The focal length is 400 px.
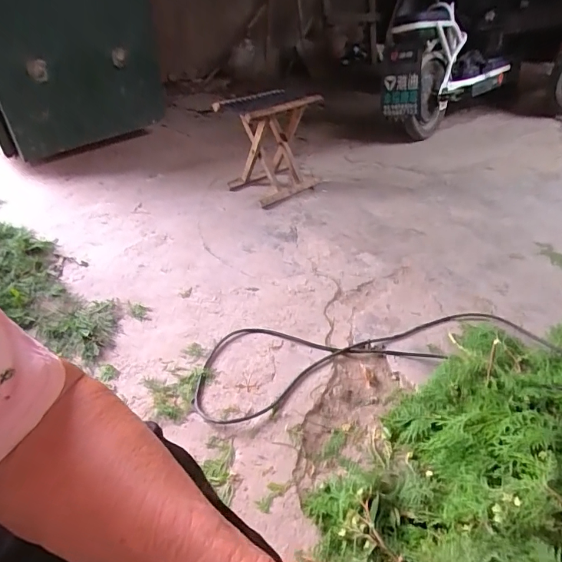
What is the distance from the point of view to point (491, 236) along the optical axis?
1312mm

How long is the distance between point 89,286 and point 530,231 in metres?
1.482

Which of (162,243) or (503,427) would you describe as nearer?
(503,427)

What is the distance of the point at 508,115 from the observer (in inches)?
90.09

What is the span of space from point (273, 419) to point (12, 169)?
1.531 m

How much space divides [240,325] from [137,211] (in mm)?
724

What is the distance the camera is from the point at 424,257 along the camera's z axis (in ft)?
3.965

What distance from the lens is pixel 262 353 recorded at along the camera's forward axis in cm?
97.9

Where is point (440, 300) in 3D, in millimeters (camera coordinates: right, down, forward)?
(437, 52, 1108)

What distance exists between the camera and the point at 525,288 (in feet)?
3.650

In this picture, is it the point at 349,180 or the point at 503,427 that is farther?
the point at 349,180

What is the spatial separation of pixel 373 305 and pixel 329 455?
0.446 m

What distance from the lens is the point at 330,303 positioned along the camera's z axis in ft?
3.630

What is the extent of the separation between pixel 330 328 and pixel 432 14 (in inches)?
61.92

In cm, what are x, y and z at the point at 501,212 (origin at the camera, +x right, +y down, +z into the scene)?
(82.6, -25.7, 151.3)

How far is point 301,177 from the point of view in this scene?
1633 mm

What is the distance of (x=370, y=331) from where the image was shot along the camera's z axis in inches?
41.01

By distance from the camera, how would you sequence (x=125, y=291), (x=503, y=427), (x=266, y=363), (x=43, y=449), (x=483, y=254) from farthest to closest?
(x=483, y=254) > (x=125, y=291) > (x=266, y=363) > (x=503, y=427) > (x=43, y=449)

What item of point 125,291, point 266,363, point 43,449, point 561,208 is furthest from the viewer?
point 561,208

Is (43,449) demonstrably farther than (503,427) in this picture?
No

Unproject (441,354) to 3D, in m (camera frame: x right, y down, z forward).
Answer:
(0.377, 0.172, 0.949)

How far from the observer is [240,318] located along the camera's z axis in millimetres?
1074

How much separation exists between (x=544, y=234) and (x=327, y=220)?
0.777 metres
